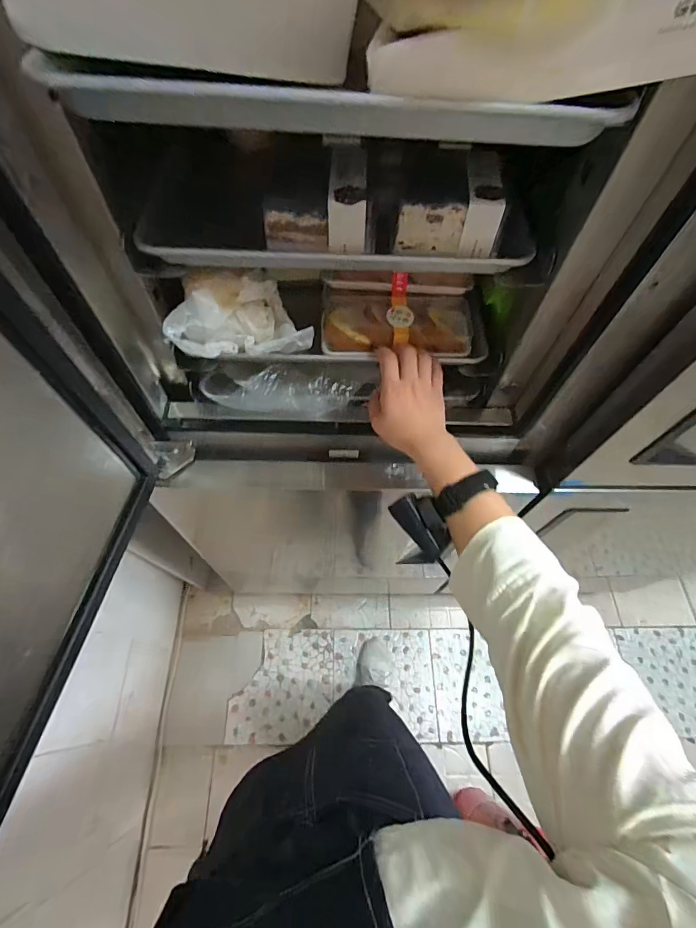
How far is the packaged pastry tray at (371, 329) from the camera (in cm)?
54.0
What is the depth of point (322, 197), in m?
0.385
